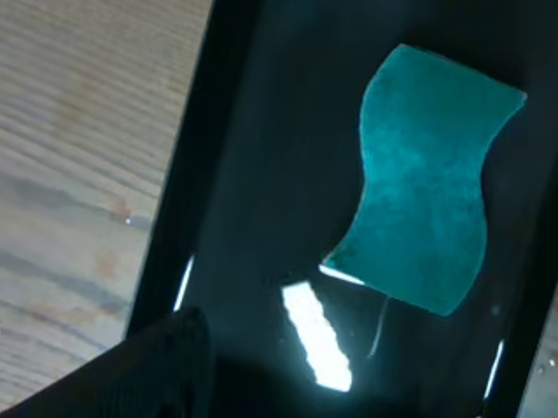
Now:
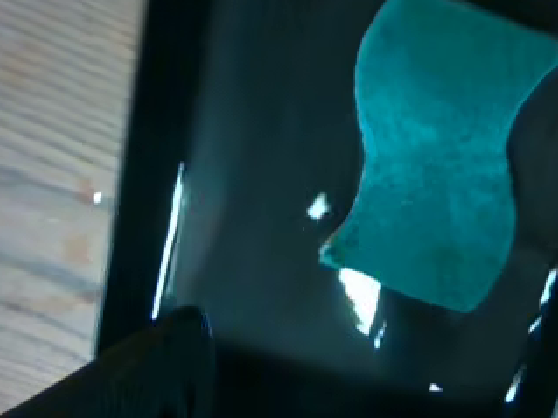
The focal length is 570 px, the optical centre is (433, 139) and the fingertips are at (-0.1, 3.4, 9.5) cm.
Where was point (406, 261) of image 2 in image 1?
[397, 269]
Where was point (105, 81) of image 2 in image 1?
[151, 118]
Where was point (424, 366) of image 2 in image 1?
[408, 370]
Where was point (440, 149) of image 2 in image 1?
[427, 173]
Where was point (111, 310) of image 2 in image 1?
[136, 318]
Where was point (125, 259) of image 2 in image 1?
[152, 271]
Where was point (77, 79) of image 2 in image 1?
[127, 115]
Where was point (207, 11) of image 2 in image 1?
[243, 63]
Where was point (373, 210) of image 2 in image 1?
[371, 224]
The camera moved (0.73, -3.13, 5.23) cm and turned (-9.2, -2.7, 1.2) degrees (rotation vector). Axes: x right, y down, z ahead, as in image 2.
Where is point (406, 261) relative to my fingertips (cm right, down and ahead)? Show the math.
In image 1: (397, 269)
Lens distortion: small
With the camera's turn undone = (397, 269) rotated by (9.2, 2.7, -1.2) degrees = (426, 176)
Disparity in y = 176 − 261 = -85 px
Pixels from centre = 176 − 139 = 37 px
Depth = (focal length × move down − pixels from centre × move ahead) / disparity = (570 × (-3.13) − 37 × 5.23) / (-85) = (-1784.1 − 193.51) / (-85) = -1977.61 / (-85) = 23.3 cm
Right of the camera = (x − centre x) × depth / focal length = (406 − 433) × 23.3 / 570 = -1.1 cm
Down from the camera = (y − centre y) × depth / focal length = (261 − 139) × 23.3 / 570 = 5.0 cm
From the fingertips = (right, down, depth) − fingertips = (-1.1, 5.0, 23.3) − (-0.1, 3.4, 9.5) = (-1.0, 1.6, 13.8) cm
Would closing now pinch that exact spot? no
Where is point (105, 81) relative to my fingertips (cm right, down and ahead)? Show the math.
In image 1: (151, 118)
Lens distortion: small
With the camera's turn undone = (151, 118) rotated by (9.2, 2.7, -1.2) degrees = (178, 32)
Disparity in x = 178 − 105 = 73 px
Pixels from centre = 178 − 433 = -255 px
Depth = (focal length × move right − pixels from centre × move ahead) / disparity = (570 × 0.73 − (-255) × 5.23) / 73 = (416.1 − (-1333.65)) / 73 = 1749.75 / 73 = 24.0 cm
Right of the camera = (x − centre x) × depth / focal length = (105 − 433) × 24.0 / 570 = -13.8 cm
Down from the camera = (y − centre y) × depth / focal length = (81 − 139) × 24.0 / 570 = -2.4 cm
From the fingertips = (right, down, depth) − fingertips = (-13.8, -2.4, 24.0) − (-0.1, 3.4, 9.5) = (-13.7, -5.8, 14.5) cm
Would closing now pinch that exact spot? no
